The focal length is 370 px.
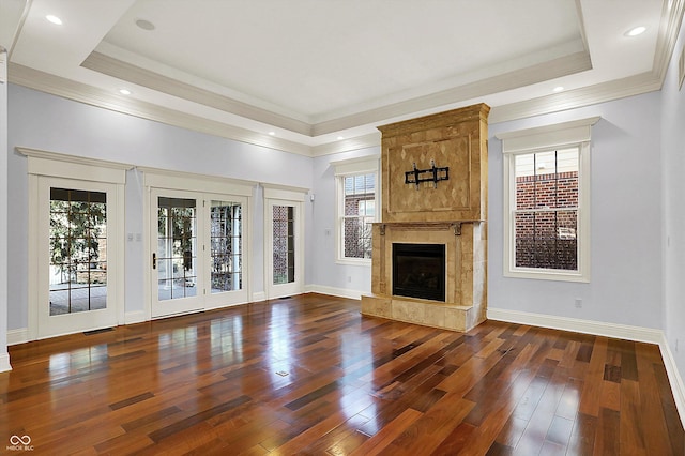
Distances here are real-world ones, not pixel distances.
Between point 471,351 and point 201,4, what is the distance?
174 inches

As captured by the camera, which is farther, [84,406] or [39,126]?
[39,126]

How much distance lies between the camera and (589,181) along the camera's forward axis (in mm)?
4684

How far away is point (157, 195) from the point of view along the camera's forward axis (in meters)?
5.44

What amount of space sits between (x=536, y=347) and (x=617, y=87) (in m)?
3.27

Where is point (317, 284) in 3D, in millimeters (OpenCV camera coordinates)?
(-528, 1180, 7762)

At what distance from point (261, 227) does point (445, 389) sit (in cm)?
468

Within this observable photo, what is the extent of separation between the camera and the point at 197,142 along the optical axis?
5.92 metres

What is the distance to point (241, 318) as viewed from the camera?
18.0 feet

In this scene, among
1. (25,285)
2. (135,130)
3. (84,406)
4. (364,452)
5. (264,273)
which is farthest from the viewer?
(264,273)

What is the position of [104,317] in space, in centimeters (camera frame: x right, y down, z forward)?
(-314, 118, 488)

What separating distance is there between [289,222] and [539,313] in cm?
465

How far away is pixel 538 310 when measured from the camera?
5.04m

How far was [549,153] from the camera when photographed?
16.7ft

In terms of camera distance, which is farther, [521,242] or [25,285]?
[521,242]

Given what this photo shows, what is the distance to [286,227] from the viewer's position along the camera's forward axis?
7398 millimetres

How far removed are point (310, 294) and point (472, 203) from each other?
3.74 metres

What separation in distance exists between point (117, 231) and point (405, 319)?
417 cm

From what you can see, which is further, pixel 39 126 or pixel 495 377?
pixel 39 126

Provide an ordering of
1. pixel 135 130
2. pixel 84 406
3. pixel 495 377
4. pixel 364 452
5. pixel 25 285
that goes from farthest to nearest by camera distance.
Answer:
pixel 135 130 > pixel 25 285 > pixel 495 377 > pixel 84 406 > pixel 364 452

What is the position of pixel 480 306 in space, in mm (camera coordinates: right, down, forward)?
(1971, 1127, 5297)

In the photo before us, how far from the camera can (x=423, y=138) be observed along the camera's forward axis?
5.79 metres

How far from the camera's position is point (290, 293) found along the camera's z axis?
7355 millimetres
